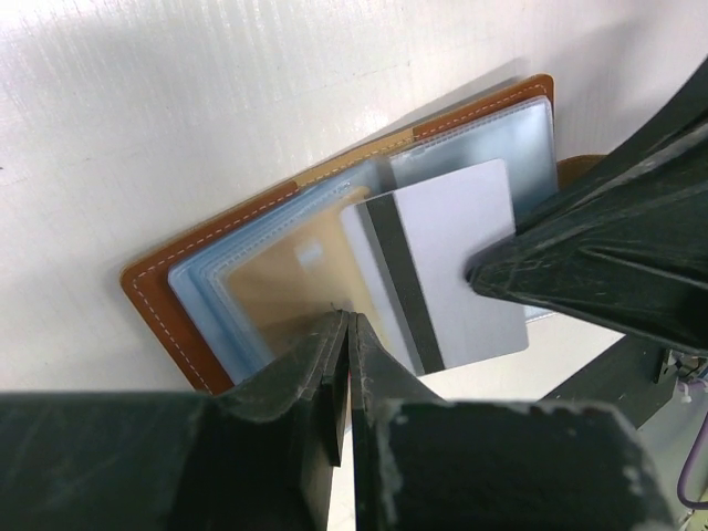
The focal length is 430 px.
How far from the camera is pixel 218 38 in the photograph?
4.39 inches

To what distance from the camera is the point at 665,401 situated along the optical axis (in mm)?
404

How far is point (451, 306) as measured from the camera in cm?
16.2

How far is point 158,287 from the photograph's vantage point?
12.4cm

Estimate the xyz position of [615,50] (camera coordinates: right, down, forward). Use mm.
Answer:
(114, -97, 190)

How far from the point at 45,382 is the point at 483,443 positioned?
13.4 cm

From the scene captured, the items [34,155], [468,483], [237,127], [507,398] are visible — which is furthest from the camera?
[507,398]

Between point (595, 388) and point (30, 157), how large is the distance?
35.0 cm

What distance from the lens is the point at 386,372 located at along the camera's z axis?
0.09 m

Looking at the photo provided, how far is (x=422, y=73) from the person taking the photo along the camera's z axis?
0.15 metres

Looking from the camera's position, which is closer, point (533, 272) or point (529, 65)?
point (533, 272)

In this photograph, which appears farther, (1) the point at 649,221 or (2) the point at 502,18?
(2) the point at 502,18

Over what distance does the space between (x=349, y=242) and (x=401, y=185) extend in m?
0.03

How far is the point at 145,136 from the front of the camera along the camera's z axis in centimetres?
11.2

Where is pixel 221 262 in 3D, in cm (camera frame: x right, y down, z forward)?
(-4.0, -0.2, 12.6)

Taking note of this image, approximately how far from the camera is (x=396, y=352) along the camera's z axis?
0.17 meters
